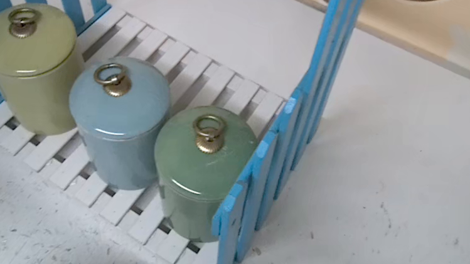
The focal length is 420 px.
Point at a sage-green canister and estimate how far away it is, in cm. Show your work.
Location: (26, 45)
Edges: (0, 90), (73, 51)
Size in pixels = sqrt((73 - 0)**2 + (90 - 51)**2) = 83 px
Physical size ~ 6.9 cm
Depth = focal length * physical size / size in pixels = 420 * 6.9 / 83 = 34.9 cm
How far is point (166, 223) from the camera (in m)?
0.389
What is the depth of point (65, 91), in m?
0.385
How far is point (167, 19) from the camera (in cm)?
54.8
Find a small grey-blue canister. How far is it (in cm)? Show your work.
Location: (122, 92)
Edges: (73, 114), (158, 129)
Size in pixels = sqrt((158 - 73)**2 + (129 - 114)**2) = 86 px
Physical size ~ 6.7 cm
Depth = focal length * physical size / size in pixels = 420 * 6.7 / 86 = 32.7 cm
